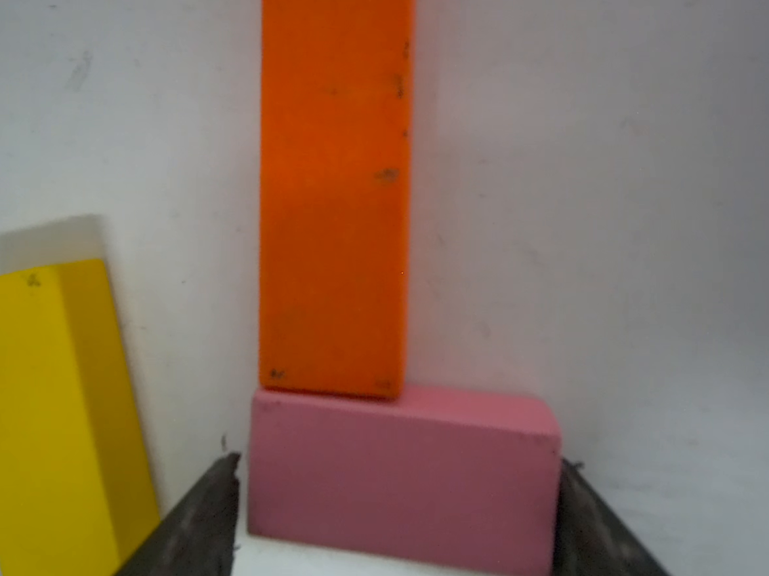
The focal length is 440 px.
- up/down move to align with the short pink block @ [401, 482] (tool frame) (cm; positive means down): -1.4
- sideways alignment to the orange bar @ [332, 141] (cm; count right as positive): -1.3
- camera-to-orange bar @ [332, 141] distance (cm): 7.9
